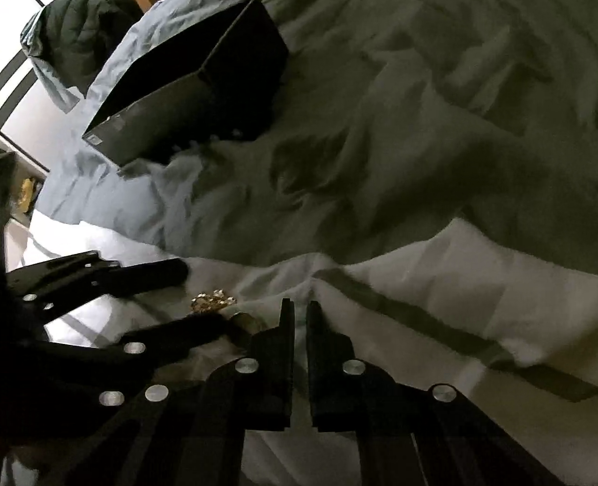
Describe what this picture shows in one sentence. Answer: Black gripper fingers reach over grey and white bedding, with a small gold-coloured object near them and an open black box further back.
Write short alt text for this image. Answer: A black gripper beside a small gold-coloured object on bedding, with an open black box behind.
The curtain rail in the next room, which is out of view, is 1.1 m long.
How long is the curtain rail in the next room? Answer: 1.1 m
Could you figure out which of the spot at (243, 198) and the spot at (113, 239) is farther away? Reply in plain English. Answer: The spot at (113, 239), it's more distant.
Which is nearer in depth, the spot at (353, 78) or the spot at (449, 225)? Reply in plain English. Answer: Looks like the spot at (449, 225).
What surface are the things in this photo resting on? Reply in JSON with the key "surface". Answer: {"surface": "rumpled grey and white bedding"}
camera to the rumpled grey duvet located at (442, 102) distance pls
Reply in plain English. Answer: The rumpled grey duvet located at (442, 102) sits about 3.9 in away.
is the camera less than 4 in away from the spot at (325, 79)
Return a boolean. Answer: False
